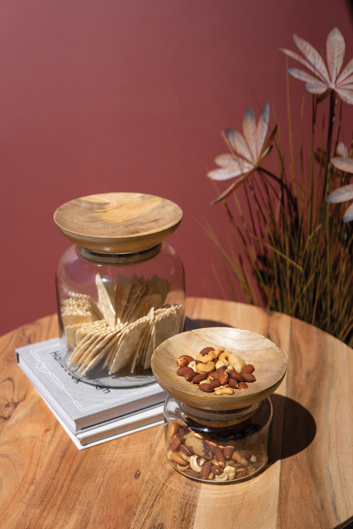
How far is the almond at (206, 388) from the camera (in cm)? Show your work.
Edges: (198, 386), (213, 389)
True size ≈ 2.2 cm
Apparent size = √((213 - 198)² + (389 - 386)²) = 15 px
Focal length ≈ 460 px
Depth = focal length × true size / apparent size = 460 × 2.2 / 15 = 67.5 cm
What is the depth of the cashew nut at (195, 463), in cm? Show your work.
Edges: (197, 456), (192, 469)
True size ≈ 2.2 cm
Apparent size = √((197 - 192)² + (469 - 456)²) = 14 px
Depth = focal length × true size / apparent size = 460 × 2.2 / 14 = 72.3 cm
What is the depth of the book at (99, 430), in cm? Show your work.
Edges: (41, 398), (163, 405)
True size ≈ 22.4 cm
Apparent size = √((163 - 41)² + (405 - 398)²) = 122 px
Depth = focal length × true size / apparent size = 460 × 22.4 / 122 = 84.5 cm
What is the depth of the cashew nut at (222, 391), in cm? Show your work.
Edges: (213, 391), (234, 390)
True size ≈ 2.9 cm
Apparent size = √((234 - 213)² + (391 - 390)²) = 21 px
Depth = focal length × true size / apparent size = 460 × 2.9 / 21 = 63.5 cm
